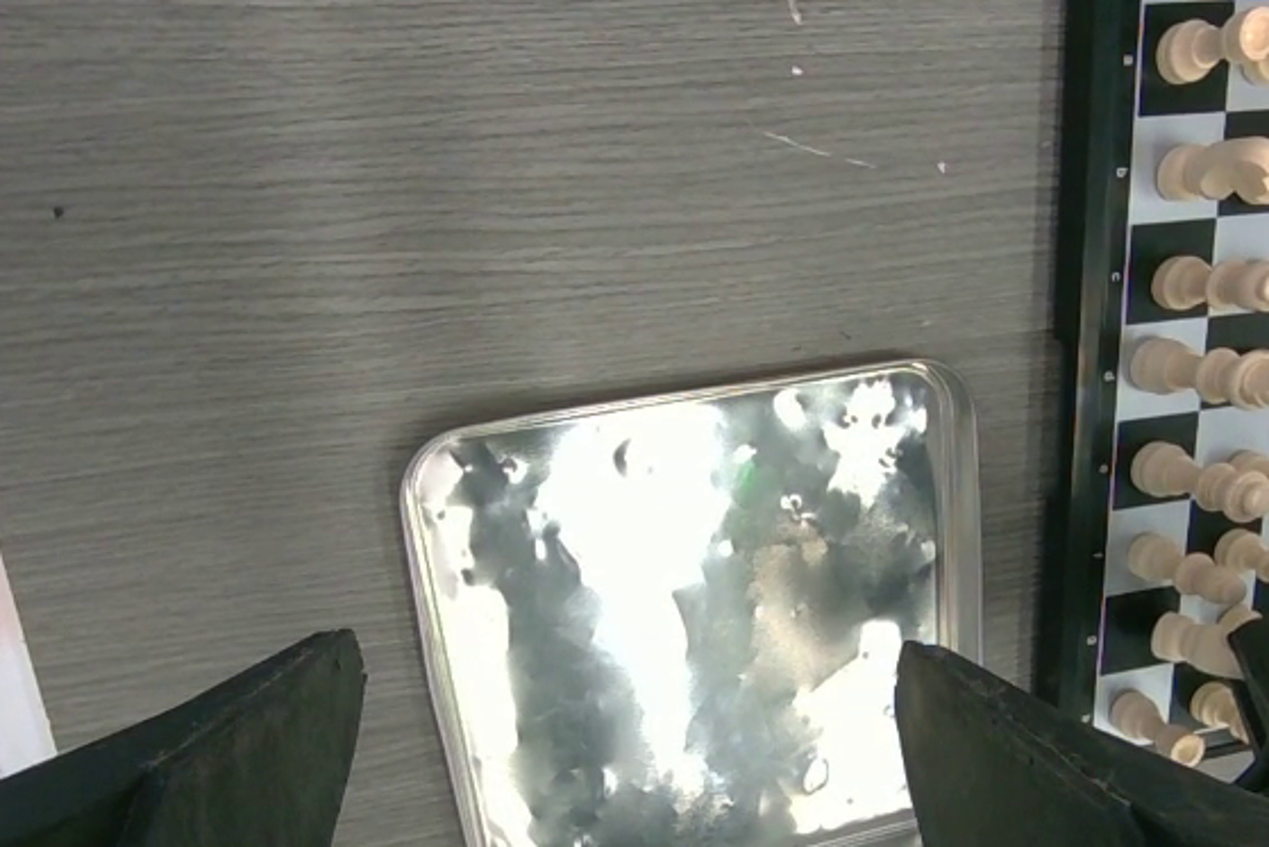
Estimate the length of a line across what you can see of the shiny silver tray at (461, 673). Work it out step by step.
True size ≈ 19.4 cm
Edges: (439, 718), (982, 635)
Size in the image = sqrt((982 - 439)^2 + (718 - 635)^2) = 549 px
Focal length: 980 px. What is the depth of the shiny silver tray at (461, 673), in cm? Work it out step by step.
Depth = focal length * true size / size in the image = 980 * 19.4 / 549 = 34.6 cm
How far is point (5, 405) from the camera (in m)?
0.27
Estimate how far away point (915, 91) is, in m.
0.30
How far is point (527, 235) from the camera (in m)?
0.29
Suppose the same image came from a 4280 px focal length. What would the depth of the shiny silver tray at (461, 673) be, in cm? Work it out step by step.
Depth = focal length * true size / size in the image = 4280 * 19.4 / 549 = 151.2 cm
